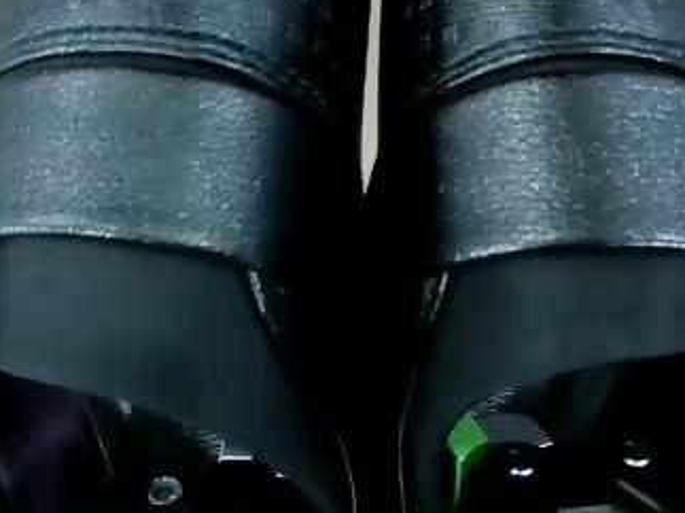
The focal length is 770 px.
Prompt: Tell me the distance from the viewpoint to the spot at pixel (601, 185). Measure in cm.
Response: ~9.0 centimeters.

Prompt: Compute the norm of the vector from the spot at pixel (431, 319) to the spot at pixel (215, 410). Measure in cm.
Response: ~3.0 centimeters.

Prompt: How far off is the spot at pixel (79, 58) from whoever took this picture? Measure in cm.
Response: ~9.5 centimeters.

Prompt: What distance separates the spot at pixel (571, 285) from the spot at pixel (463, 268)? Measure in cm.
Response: ~1.4 centimeters.

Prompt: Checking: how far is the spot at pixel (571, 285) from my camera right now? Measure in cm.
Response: ~9.0 centimeters.

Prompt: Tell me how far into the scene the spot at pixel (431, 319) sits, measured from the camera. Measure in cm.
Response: ~9.8 centimeters.

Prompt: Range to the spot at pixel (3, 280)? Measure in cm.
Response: ~9.0 centimeters.

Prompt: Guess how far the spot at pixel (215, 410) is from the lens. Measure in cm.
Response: ~9.2 centimeters.

